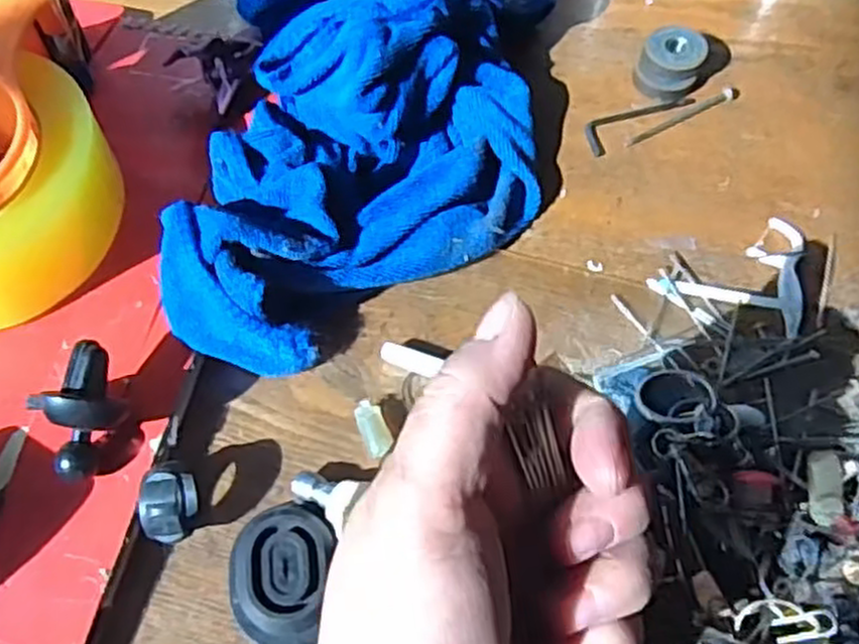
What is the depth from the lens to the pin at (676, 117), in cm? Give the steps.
Opposite edges: (628, 141), (738, 90)
Real span across the view ≈ 5.9 cm
Apparent span = sqrt((738 - 628)^2 + (141 - 90)^2) = 121 px
Focal length ≈ 790 px
Depth = focal length * real span / apparent span = 790 * 5.9 / 121 = 38.5 cm
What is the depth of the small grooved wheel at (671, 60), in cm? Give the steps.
Opposite edges: (686, 27), (657, 101)
Real span across the view ≈ 3.9 cm
Apparent span = sqrt((686 - 657)^2 + (101 - 27)^2) = 79 px
Depth = focal length * real span / apparent span = 790 * 3.9 / 79 = 39.0 cm
